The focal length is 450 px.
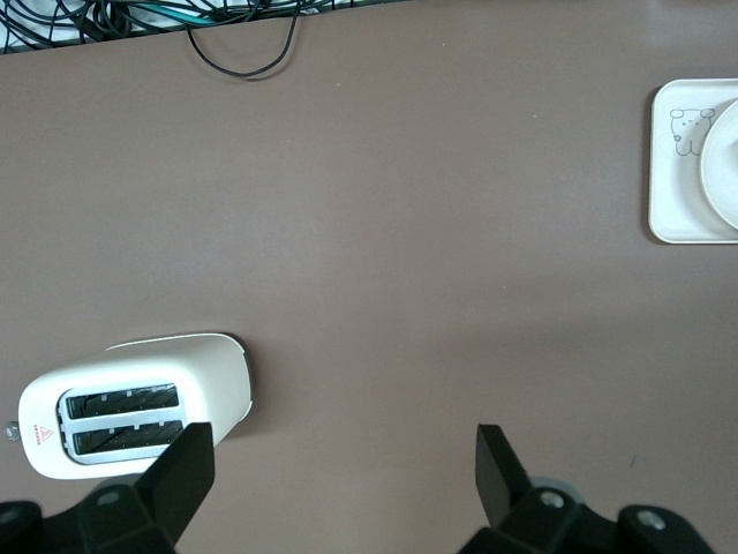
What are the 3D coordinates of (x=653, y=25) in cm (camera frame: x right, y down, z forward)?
(38.6, -35.2, 61.0)

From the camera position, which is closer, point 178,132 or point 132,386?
point 132,386

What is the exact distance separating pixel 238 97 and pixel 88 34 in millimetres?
232

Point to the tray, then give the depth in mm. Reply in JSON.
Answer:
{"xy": [675, 173], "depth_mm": 615}

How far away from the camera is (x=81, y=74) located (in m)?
0.635

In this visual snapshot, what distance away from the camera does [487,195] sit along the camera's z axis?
2.061 ft

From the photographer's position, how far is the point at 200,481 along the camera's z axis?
0.461ft

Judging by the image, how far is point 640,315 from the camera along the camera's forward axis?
2.067 feet

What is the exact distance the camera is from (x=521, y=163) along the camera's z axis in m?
0.625

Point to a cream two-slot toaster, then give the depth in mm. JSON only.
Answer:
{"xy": [140, 404], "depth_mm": 519}

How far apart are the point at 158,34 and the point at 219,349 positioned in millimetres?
454

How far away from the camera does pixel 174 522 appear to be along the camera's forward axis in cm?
12.2

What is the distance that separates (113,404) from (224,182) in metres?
0.322

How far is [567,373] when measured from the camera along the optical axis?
637mm

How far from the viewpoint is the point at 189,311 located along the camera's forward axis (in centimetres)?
64.8

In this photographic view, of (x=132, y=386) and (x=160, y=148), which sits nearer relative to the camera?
(x=132, y=386)

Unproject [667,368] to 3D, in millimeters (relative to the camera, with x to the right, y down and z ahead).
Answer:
(420, 124, 632)

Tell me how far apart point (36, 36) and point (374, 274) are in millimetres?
590

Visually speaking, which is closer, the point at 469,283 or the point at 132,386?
the point at 132,386
